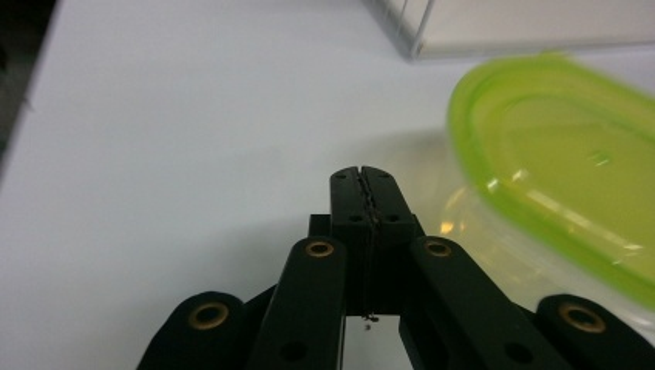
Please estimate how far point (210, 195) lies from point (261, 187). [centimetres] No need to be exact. About 2 centimetres
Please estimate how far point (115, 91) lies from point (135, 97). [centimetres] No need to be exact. About 1 centimetre
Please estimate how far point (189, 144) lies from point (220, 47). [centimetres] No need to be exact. About 8 centimetres
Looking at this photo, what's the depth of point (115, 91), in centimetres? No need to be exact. About 18 centimetres
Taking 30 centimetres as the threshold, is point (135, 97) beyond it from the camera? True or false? False
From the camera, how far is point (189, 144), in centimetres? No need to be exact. About 16 centimetres
